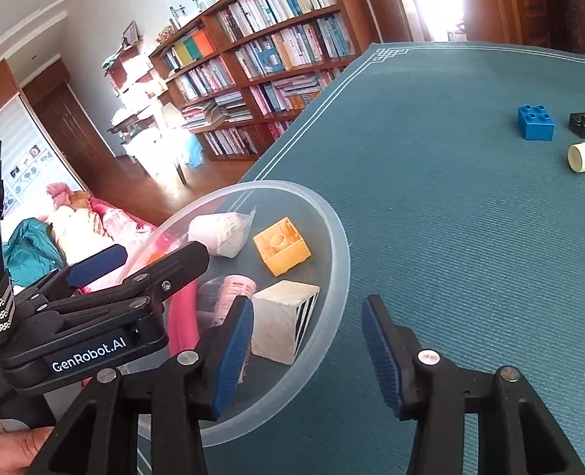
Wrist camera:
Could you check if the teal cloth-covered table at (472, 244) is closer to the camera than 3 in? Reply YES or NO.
NO.

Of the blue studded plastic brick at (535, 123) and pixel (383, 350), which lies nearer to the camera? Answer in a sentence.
Weighing the blue studded plastic brick at (535, 123) against pixel (383, 350) for camera distance, the nearer is pixel (383, 350).

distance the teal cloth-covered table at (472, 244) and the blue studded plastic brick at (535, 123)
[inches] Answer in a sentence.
Taking depth into account, the teal cloth-covered table at (472, 244) and the blue studded plastic brick at (535, 123) are 5.7 in apart.

